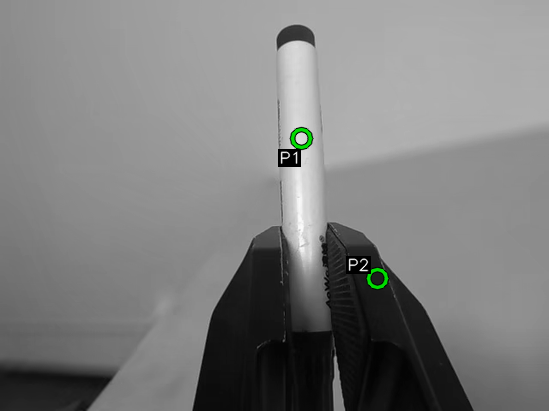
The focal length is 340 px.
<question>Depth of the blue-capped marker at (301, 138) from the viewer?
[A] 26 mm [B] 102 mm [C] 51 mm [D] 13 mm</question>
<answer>[B] 102 mm</answer>
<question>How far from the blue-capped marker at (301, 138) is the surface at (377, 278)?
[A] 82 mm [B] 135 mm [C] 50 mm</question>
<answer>[C] 50 mm</answer>
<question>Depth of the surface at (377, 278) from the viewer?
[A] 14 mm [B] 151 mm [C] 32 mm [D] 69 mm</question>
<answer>[D] 69 mm</answer>
